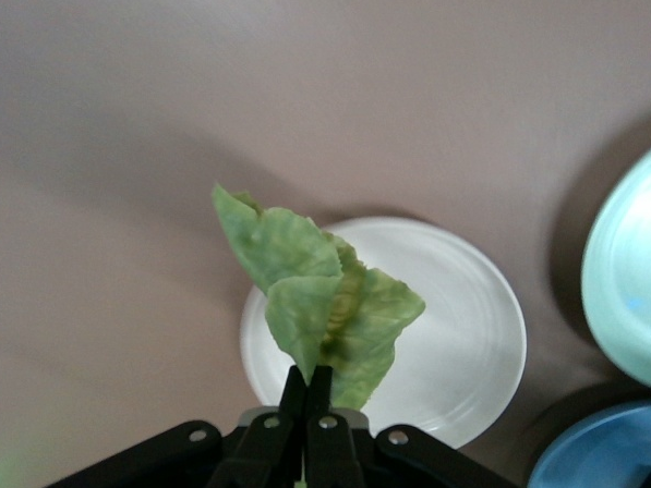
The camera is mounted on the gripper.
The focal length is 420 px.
Find the distance between pixel (333,159) and the camera. Reply in plain English.
Estimated at 28.1 centimetres.
Which is at less depth: pixel (21,305) or pixel (356,462)? Reply in plain English.
Pixel (356,462) is nearer.
Is the green lettuce leaf at pixel (322,301) nearer than 6.4 centimetres to the camera or not? Not visible? Then just say 'skip'.
no
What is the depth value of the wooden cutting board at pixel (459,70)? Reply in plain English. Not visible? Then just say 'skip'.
skip
